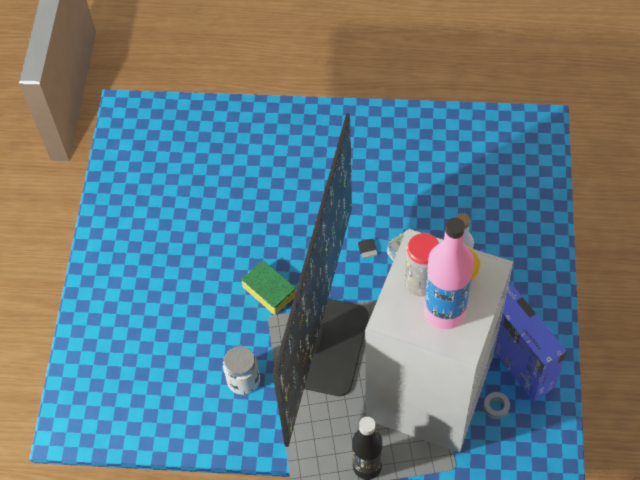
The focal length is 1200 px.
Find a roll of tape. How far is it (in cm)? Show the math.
Location: (499, 398)
Edges: (497, 392), (497, 418)
Size in pixels = 418 - 392 = 26 px
Physical size: about 5.6 cm
Distance = focal length * physical size / size in pixels = 1200 * 5.6 / 26 = 258.5 cm
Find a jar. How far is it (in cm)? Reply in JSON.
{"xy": [418, 262], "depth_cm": 209.1}
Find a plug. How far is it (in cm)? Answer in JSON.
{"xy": [367, 248], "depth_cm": 272.9}
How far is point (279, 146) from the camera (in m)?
2.89
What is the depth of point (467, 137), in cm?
288.7
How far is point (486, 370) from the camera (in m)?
2.57
